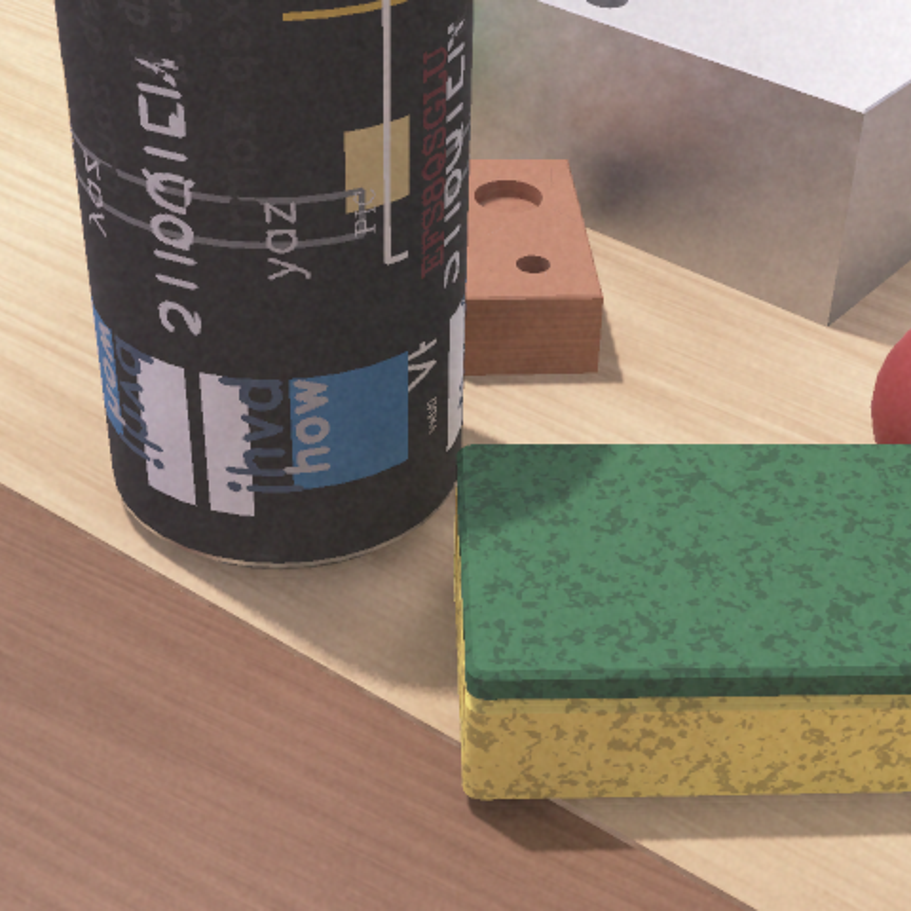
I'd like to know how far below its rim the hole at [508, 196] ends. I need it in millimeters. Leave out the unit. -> 4
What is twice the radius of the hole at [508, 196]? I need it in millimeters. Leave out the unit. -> 16
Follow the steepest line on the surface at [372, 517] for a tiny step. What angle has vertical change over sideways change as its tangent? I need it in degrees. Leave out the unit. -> 90
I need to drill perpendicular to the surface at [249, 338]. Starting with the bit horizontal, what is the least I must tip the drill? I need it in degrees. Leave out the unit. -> 0
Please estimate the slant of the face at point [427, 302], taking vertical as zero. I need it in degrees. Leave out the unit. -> 0
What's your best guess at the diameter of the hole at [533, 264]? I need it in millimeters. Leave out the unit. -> 7
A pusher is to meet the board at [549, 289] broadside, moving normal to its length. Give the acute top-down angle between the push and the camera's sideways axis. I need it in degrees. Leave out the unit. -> 5
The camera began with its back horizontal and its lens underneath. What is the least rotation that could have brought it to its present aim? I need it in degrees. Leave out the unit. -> 53
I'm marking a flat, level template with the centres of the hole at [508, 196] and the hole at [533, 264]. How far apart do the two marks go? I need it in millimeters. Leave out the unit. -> 30
